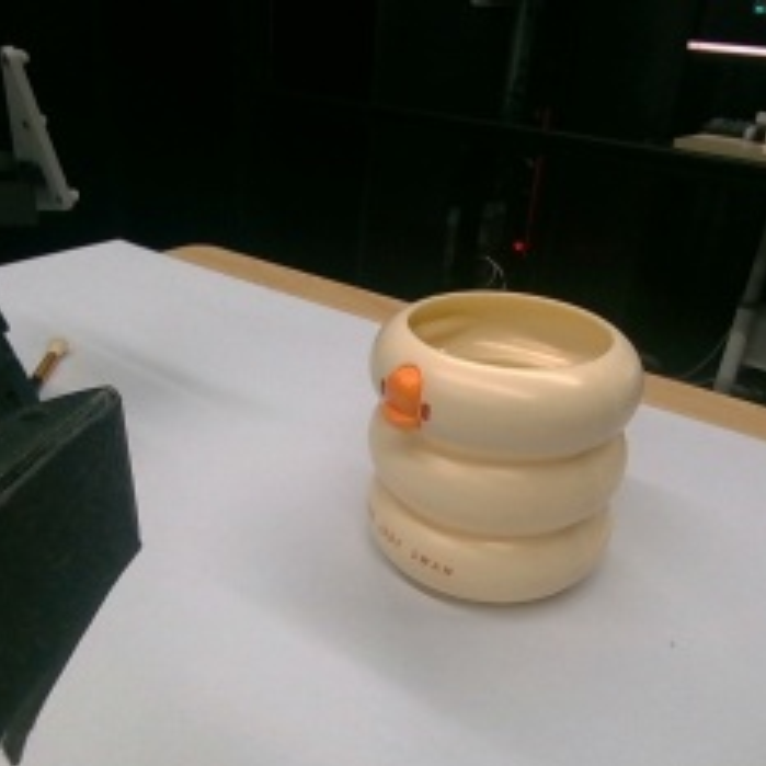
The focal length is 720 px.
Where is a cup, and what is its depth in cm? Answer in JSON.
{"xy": [498, 445], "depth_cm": 23.8}
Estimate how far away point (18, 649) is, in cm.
6.6
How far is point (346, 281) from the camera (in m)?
1.572
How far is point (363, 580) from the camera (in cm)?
28.6
